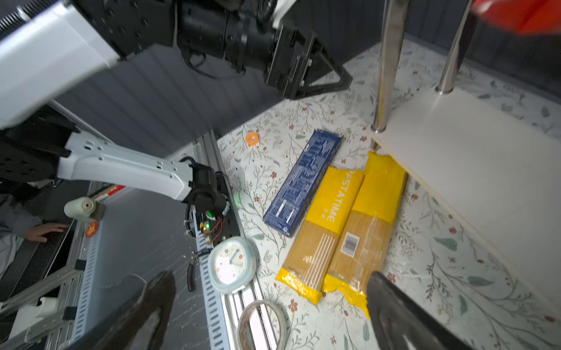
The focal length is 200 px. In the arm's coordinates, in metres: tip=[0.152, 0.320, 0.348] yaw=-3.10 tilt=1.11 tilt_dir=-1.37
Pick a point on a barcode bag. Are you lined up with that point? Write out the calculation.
Barcode bag: pixel (361, 249)
Spot straight below the gripper: (325, 310)
Error right in the image ≈ 0.082 m
Error up in the image ≈ 0.085 m
Image right, in the arm's axes = (cos(yaw), sin(yaw)) = (cos(-3.10), sin(-3.10)) = (-0.999, -0.042)
Image up, in the arm's axes = (-sin(yaw), cos(yaw)) = (0.042, -0.999)
Move = error right * image right + error up * image up = 0.082 * (-0.999, -0.042) + 0.085 * (0.042, -0.999) = (-0.078, -0.088) m
New position = tip + move = (0.152, 0.320) + (-0.078, -0.088) = (0.074, 0.232) m
Distance to move = sqrt((-0.078)^2 + (-0.088)^2) = 0.118 m
Lined up (within 0.02 m)? 0.118 >= 0.02, so no
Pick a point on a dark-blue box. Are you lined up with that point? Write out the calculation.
Dark-blue box: pixel (287, 208)
Spot straight below the gripper: (325, 310)
Error right in the image ≈ -0.053 m
Error up in the image ≈ 0.180 m
Image right, in the arm's axes = (cos(yaw), sin(yaw)) = (cos(-3.10), sin(-3.10)) = (-0.999, -0.042)
Image up, in the arm's axes = (-sin(yaw), cos(yaw)) = (0.042, -0.999)
Move = error right * image right + error up * image up = -0.053 * (-0.999, -0.042) + 0.180 * (0.042, -0.999) = (0.061, -0.178) m
New position = tip + move = (0.152, 0.320) + (0.061, -0.178) = (0.213, 0.142) m
Distance to move = sqrt(0.061^2 + (-0.178)^2) = 0.188 m
Lined up (within 0.02 m)? 0.188 >= 0.02, so no
